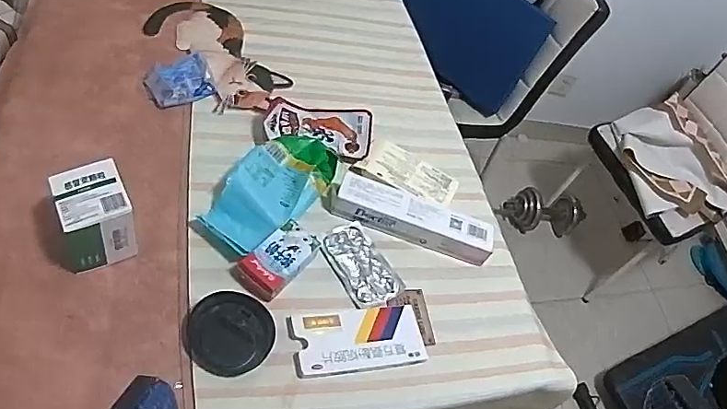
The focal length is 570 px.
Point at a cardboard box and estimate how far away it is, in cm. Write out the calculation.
Pixel: (381, 206)
Edge pixels: (333, 189), (493, 248)
Size in pixels = √((493 - 333)² + (248 - 189)²) = 171 px
Real size ≈ 21.5 cm
Depth = focal length · real size / size in pixels = 570 · 21.5 / 171 = 71.7 cm
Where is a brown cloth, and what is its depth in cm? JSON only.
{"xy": [47, 344], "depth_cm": 47.5}
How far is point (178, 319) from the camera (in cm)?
54.9
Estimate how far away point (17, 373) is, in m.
0.444
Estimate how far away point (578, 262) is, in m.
1.867
